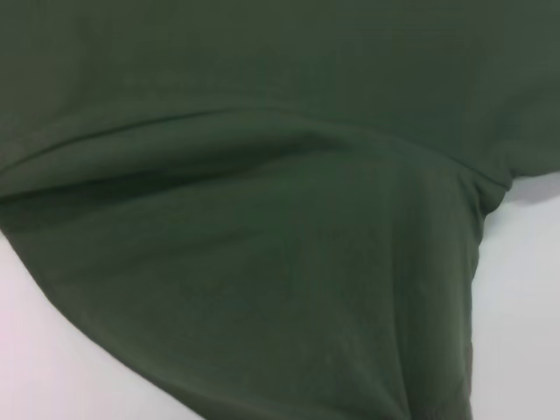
Find out if the surface at 266,204 is farther than 60 cm from the camera
Nope.

nearer the camera? the surface at 150,237 or the surface at 471,188
The surface at 150,237.

Could you estimate how far the surface at 58,98 is from the camera? Use cm. Round it.
21 cm.

Say the depth of the surface at 387,68. Use cm. Round it.
26 cm.

